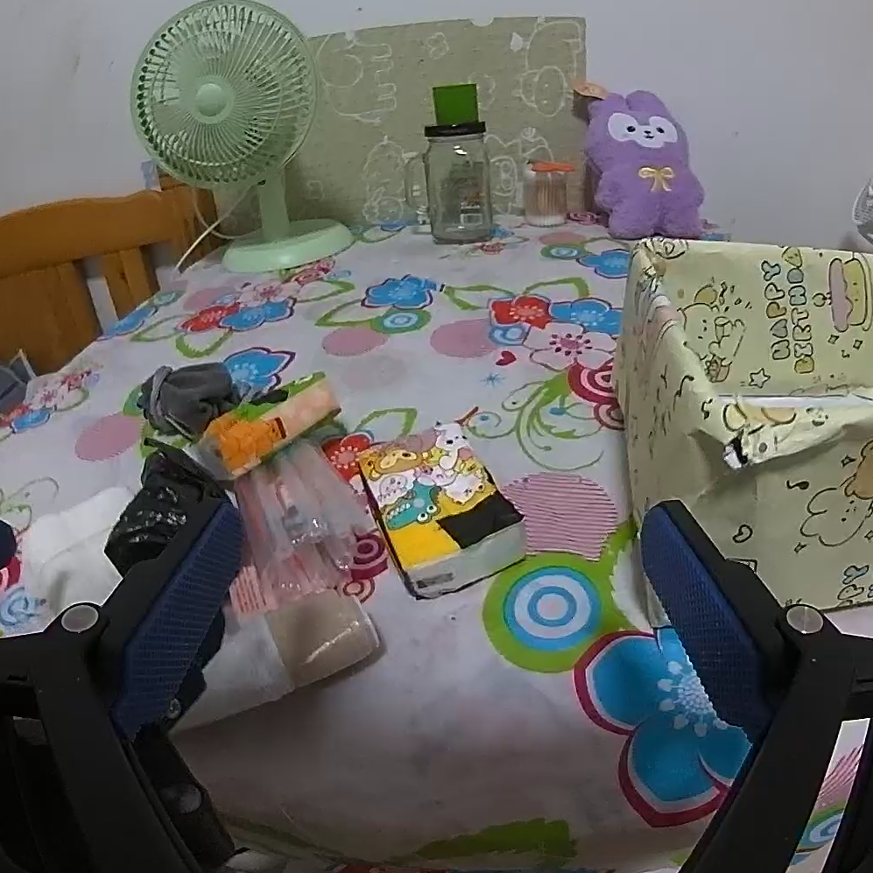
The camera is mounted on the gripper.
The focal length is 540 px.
Along the camera's depth axis, is the yellow gift-wrapped box near x=849, y=460 closer or farther than the cartoon tissue pack?
closer
Compared with 0.11 metres, is the cartoon tissue pack wider? Answer yes or no.
No
If we moved the yellow gift-wrapped box near x=849, y=460 instead of the camera, which way sideways would it need to go to be horizontally centred in the photo?
left
To end up at the cartoon tissue pack, should the yellow gift-wrapped box near x=849, y=460 be nudged left or right?
left
